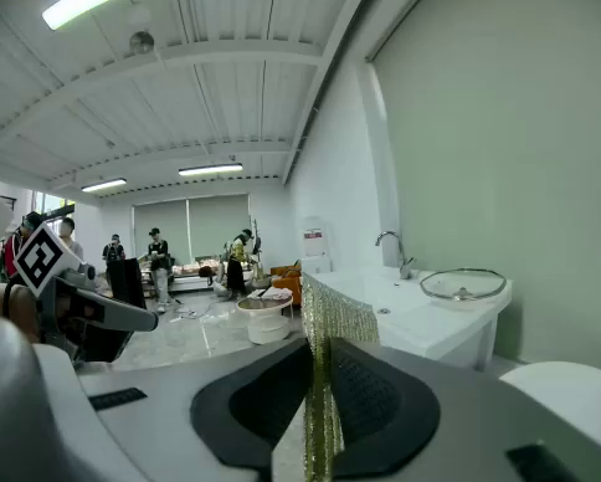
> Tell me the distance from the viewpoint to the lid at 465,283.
0.60 m.
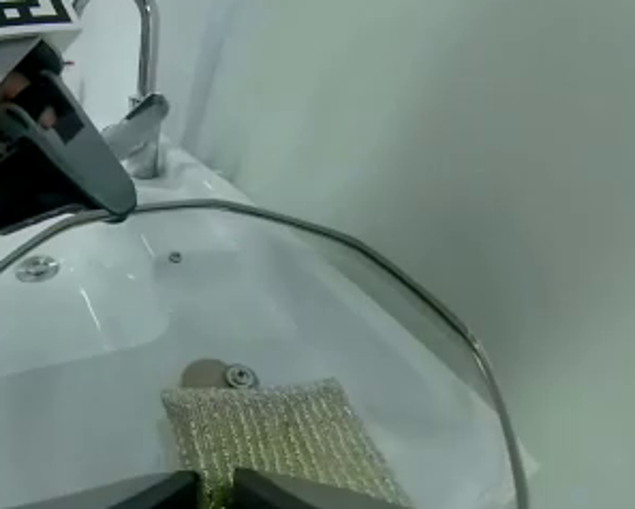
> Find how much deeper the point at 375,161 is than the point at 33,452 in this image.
0.29 m.
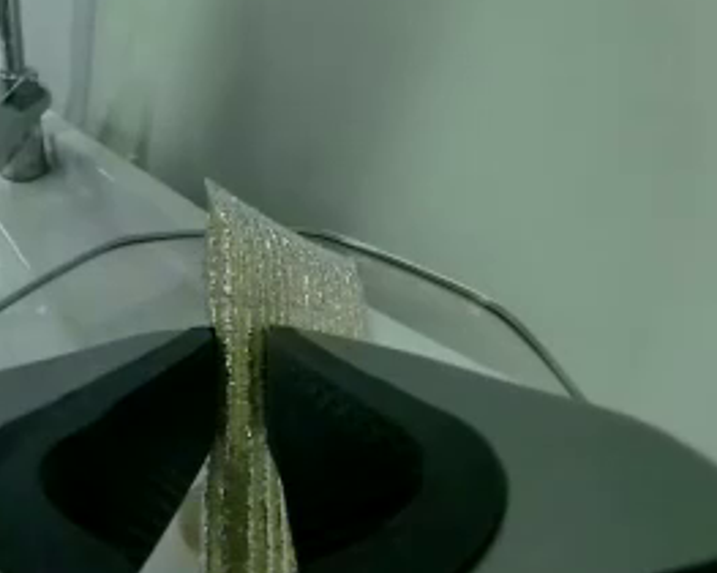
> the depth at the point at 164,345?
0.10 m.
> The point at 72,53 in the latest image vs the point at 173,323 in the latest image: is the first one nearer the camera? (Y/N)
N.
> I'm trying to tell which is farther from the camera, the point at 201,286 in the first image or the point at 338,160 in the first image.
The point at 201,286 in the first image.
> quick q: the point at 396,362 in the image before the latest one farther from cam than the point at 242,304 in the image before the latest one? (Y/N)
N.
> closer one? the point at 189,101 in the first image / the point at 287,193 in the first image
The point at 189,101 in the first image.
